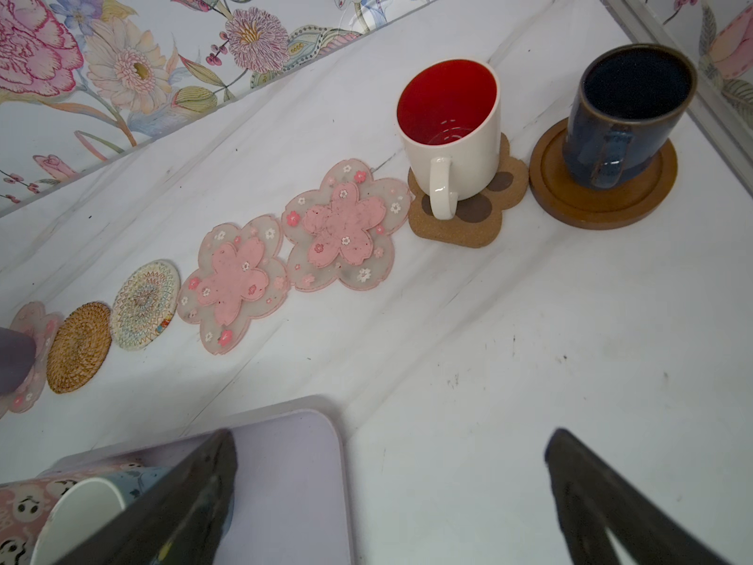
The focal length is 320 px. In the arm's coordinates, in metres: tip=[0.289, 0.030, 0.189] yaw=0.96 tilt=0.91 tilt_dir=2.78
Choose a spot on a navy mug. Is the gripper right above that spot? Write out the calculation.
Navy mug: at (639, 83)
Where the gripper would land: (452, 423)
Offset right in the image ≈ 0.159 m
Offset up in the image ≈ 0.208 m
Image right, in the arm's axes = (cos(yaw), sin(yaw)) = (cos(0.96), sin(0.96)) = (0.574, 0.819)
Image up, in the arm's axes = (-sin(yaw), cos(yaw)) = (-0.819, 0.574)
Move = offset right · image right + offset up · image up = 0.159 · (0.574, 0.819) + 0.208 · (-0.819, 0.574) = (-0.079, 0.250) m
New position = tip + move = (0.289, 0.030) + (-0.079, 0.250) = (0.210, 0.280) m
Length of the move = √((-0.079)² + 0.250²) = 0.262 m
Lined up (within 0.02 m)? 0.262 ≥ 0.02, so no
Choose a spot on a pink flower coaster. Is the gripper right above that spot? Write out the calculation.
Pink flower coaster: at (341, 220)
Where the gripper would land: (452, 423)
Offset right in the image ≈ -0.104 m
Offset up in the image ≈ 0.190 m
Image right, in the arm's axes = (cos(yaw), sin(yaw)) = (cos(0.96), sin(0.96)) = (0.574, 0.819)
Image up, in the arm's axes = (-sin(yaw), cos(yaw)) = (-0.819, 0.574)
Move = offset right · image right + offset up · image up = -0.104 · (0.574, 0.819) + 0.190 · (-0.819, 0.574) = (-0.215, 0.024) m
New position = tip + move = (0.289, 0.030) + (-0.215, 0.024) = (0.074, 0.054) m
Length of the move = √((-0.215)² + 0.024²) = 0.216 m
Lined up (within 0.02 m)? 0.216 ≥ 0.02, so no
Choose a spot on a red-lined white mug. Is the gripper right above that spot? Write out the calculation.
Red-lined white mug: at (448, 107)
Where the gripper would land: (452, 423)
Offset right in the image ≈ 0.025 m
Offset up in the image ≈ 0.250 m
Image right, in the arm's axes = (cos(yaw), sin(yaw)) = (cos(0.96), sin(0.96)) = (0.574, 0.819)
Image up, in the arm's axes = (-sin(yaw), cos(yaw)) = (-0.819, 0.574)
Move = offset right · image right + offset up · image up = 0.025 · (0.574, 0.819) + 0.250 · (-0.819, 0.574) = (-0.190, 0.164) m
New position = tip + move = (0.289, 0.030) + (-0.190, 0.164) = (0.099, 0.194) m
Length of the move = √((-0.190)² + 0.164²) = 0.251 m
Lined up (within 0.02 m)? 0.251 ≥ 0.02, so no
